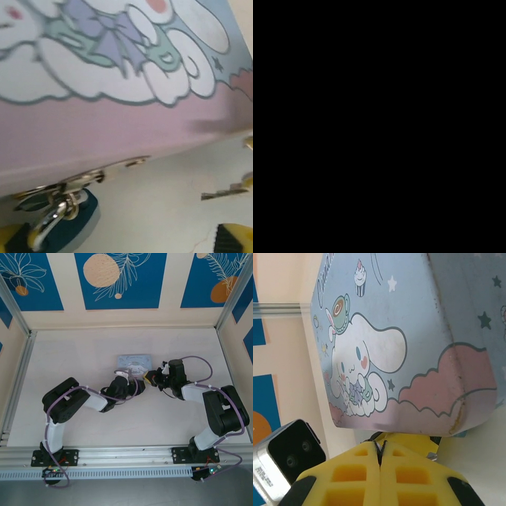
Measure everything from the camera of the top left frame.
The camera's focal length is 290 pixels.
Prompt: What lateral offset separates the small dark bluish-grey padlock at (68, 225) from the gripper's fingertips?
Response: Left by 1.8 centimeters

